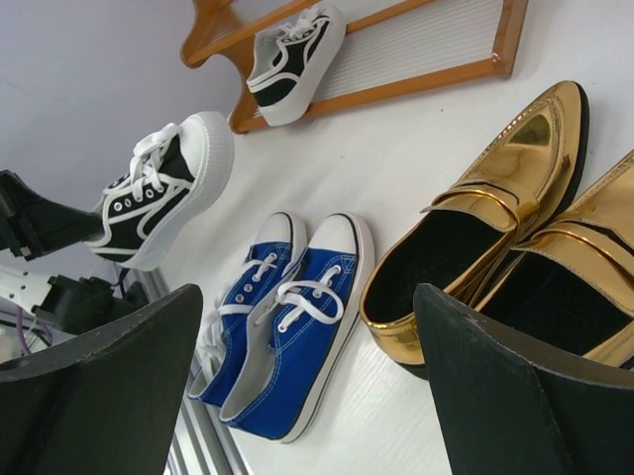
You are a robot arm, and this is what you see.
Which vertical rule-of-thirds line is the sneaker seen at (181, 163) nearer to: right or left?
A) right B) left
B
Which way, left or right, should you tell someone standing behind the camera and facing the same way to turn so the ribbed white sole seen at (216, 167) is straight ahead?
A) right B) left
B
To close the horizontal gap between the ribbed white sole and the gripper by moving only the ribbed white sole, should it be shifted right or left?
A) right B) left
A
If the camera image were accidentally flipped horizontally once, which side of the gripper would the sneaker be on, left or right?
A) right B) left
A
